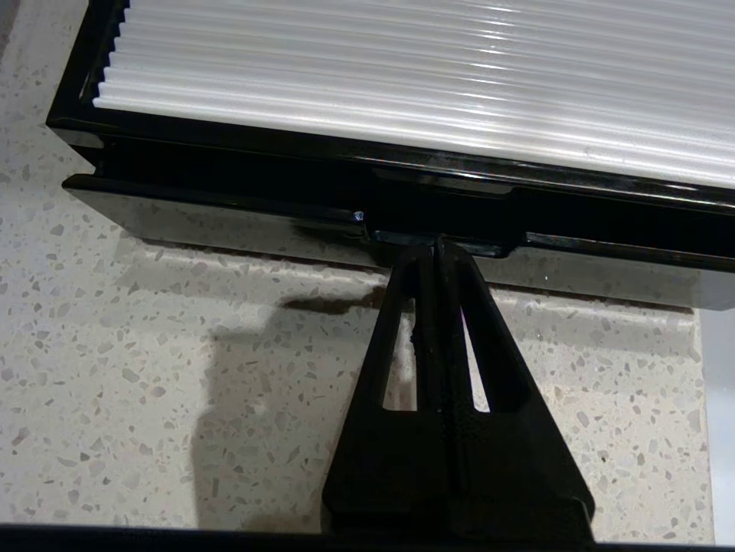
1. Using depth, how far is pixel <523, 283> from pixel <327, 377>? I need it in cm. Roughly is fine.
8 cm
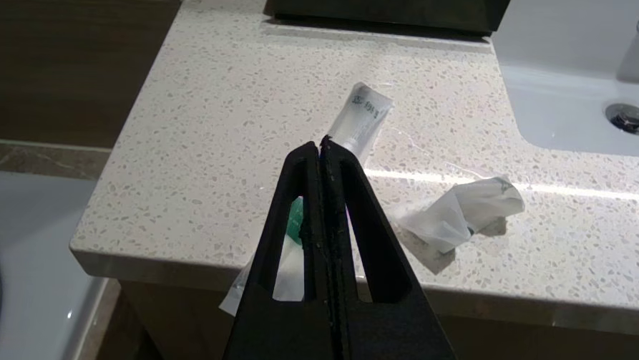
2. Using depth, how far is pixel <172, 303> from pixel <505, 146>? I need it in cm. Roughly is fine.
28 cm
